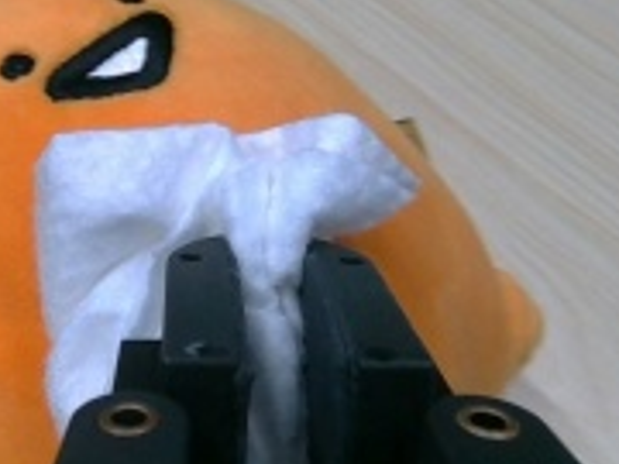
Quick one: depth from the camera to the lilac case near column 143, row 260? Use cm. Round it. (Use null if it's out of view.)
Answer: null
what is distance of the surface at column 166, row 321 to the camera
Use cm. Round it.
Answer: Depth: 8cm.
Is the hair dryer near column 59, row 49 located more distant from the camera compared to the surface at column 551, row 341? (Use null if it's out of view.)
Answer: null
